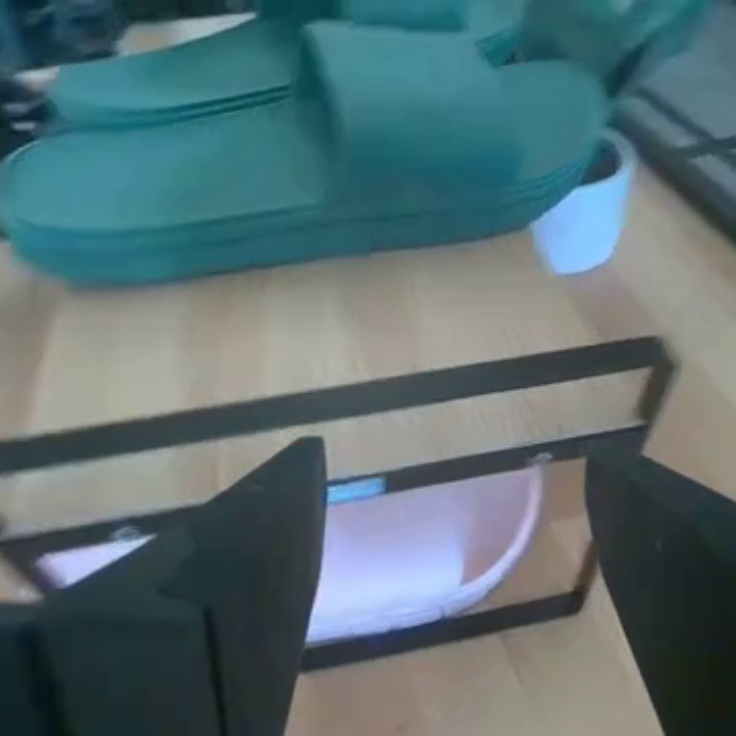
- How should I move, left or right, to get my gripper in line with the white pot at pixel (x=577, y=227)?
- Right.
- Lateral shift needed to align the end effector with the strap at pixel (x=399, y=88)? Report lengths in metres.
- Left: 0.011 m.
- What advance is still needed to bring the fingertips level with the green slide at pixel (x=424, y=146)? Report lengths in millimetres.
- 166 mm.
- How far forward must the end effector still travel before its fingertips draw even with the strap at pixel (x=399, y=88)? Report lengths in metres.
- 0.179 m.
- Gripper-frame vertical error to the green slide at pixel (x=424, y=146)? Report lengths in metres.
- Up: 0.046 m.
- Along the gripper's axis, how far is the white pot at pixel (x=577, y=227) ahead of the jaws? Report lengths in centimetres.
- 36.6 cm.
